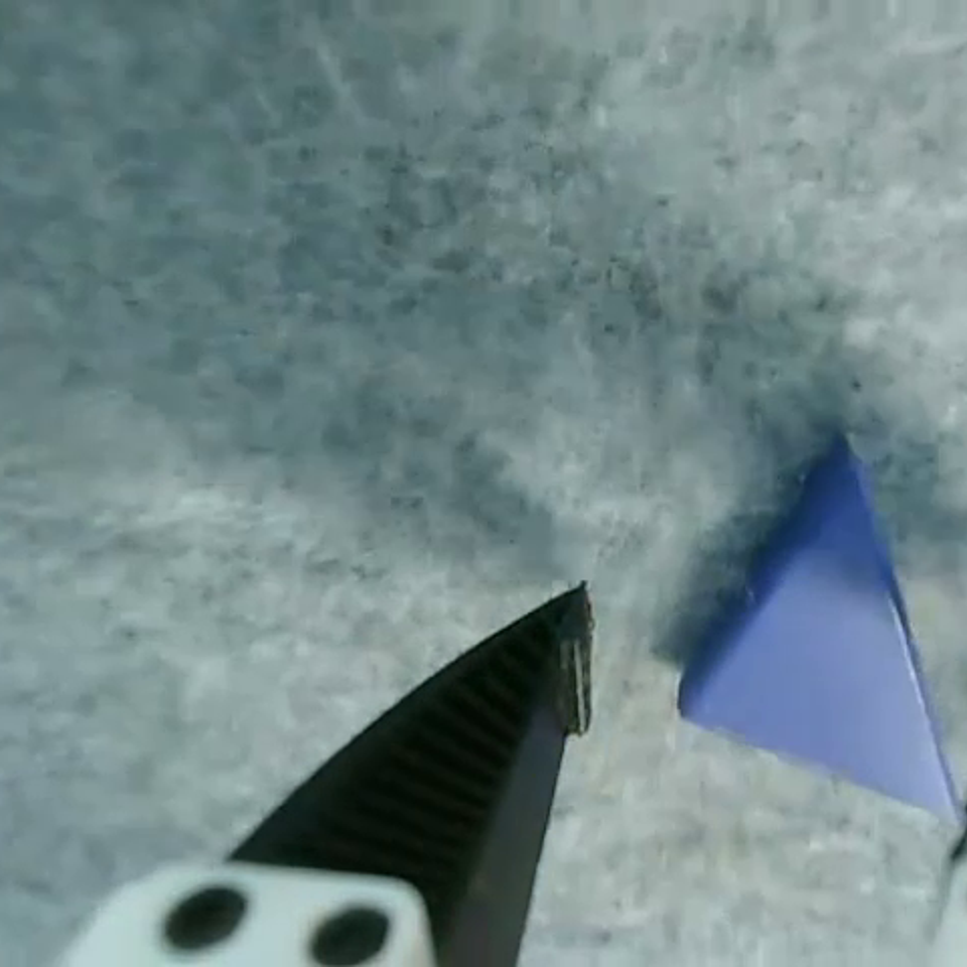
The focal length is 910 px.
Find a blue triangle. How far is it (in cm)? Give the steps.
Pixel: (818, 653)
Endpoints: (680, 691), (909, 625)
Size in pixels = sqrt((909 - 680)^2 + (691 - 625)^2) = 238 px
Real size ≈ 3.3 cm
Distance from the camera = focal length * real size / size in pixels = 910 * 3.3 / 238 = 12.6 cm
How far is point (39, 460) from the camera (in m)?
0.122
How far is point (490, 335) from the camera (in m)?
0.111
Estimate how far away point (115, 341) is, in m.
0.113
